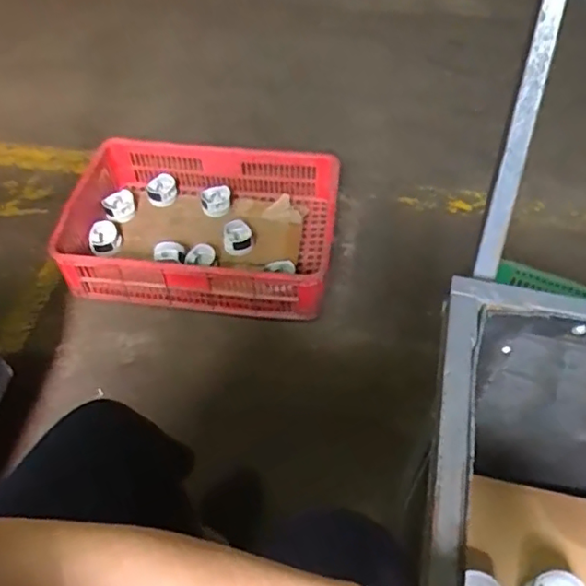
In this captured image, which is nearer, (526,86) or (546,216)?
(526,86)

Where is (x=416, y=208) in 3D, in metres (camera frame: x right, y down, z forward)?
(0.322, -0.221, 1.517)

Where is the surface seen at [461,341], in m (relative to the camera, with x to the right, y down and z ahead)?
(0.145, 0.042, 0.499)

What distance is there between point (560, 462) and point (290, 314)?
689 millimetres

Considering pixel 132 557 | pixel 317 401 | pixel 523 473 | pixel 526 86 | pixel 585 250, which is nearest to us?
pixel 132 557

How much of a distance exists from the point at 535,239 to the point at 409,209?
1.083 feet

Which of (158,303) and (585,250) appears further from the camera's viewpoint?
(585,250)

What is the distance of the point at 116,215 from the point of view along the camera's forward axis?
4.828ft

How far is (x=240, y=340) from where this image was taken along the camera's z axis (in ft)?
4.20

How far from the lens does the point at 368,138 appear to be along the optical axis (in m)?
1.66

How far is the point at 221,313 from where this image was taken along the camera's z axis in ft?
4.30

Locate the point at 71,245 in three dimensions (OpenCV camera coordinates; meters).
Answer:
(-0.496, -0.106, 1.296)

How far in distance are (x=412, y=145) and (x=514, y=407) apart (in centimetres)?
123.1

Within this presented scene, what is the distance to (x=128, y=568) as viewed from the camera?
0.951ft

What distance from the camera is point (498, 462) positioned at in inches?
29.61

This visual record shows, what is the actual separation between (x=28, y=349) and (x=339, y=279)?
740mm

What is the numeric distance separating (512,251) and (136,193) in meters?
0.99

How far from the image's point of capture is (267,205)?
1.51 meters

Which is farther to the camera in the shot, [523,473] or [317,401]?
[317,401]

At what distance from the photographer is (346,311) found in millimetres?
1327

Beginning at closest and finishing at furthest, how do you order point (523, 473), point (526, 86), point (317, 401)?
point (526, 86) < point (523, 473) < point (317, 401)

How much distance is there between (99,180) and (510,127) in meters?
1.22

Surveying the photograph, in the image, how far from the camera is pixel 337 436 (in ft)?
3.91
